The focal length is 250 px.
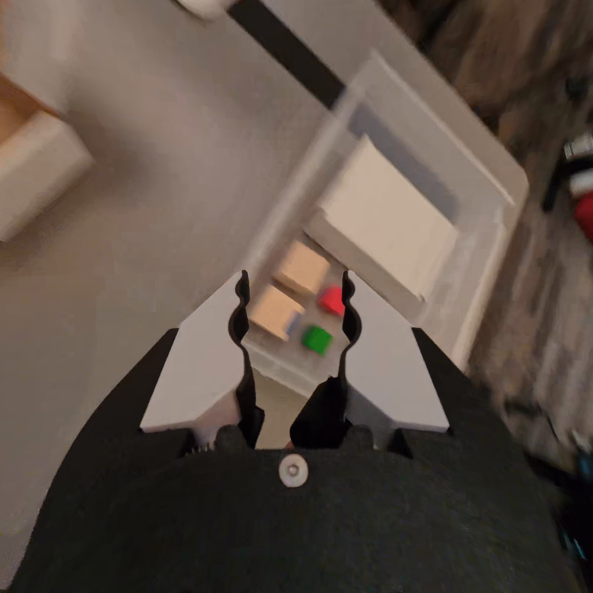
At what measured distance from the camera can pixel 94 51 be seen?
0.242 metres

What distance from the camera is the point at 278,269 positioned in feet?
0.925

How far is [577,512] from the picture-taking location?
149.6 cm

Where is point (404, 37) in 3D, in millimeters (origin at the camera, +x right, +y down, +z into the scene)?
(158, -380, 369)

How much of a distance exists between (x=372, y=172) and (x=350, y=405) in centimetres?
27.2

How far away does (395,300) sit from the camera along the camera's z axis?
13.06 inches

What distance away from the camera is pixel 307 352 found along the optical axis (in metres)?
0.300

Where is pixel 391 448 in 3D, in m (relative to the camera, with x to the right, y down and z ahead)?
(0.025, 0.040, 0.065)

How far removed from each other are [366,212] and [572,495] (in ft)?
4.988

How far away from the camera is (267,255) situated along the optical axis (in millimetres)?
291

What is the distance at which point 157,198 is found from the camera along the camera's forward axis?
256 millimetres

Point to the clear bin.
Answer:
[477,256]

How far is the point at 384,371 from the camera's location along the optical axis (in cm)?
7.5

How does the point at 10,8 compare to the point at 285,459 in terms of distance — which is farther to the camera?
the point at 10,8

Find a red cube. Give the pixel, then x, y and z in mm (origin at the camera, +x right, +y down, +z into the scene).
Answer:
[331,300], at (39, 4, 284)

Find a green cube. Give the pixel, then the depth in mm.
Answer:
(316, 339), 276 mm

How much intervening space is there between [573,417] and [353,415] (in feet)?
8.520

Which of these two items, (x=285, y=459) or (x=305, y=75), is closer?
(x=285, y=459)

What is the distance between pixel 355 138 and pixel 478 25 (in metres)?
2.184

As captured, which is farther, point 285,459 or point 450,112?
point 450,112
